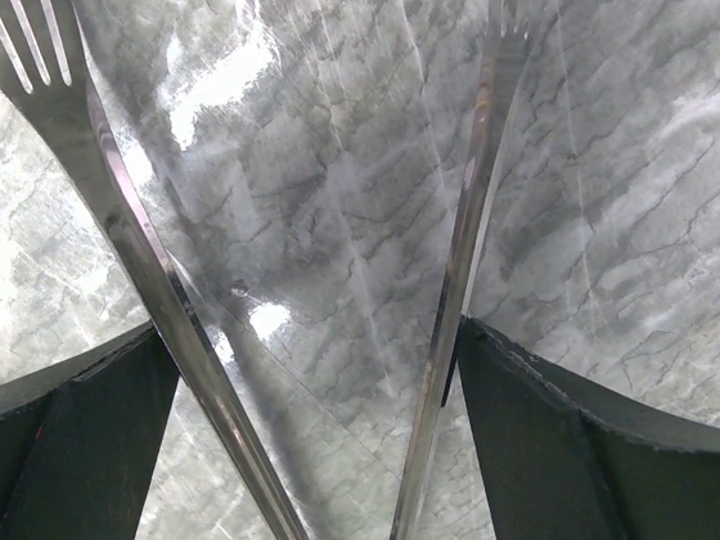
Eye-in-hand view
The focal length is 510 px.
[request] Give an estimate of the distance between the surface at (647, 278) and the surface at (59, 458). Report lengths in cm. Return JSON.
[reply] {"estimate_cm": 15.2}
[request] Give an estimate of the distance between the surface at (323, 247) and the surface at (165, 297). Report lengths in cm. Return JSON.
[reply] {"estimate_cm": 4.7}
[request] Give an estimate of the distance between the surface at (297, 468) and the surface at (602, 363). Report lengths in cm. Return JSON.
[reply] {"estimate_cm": 10.7}
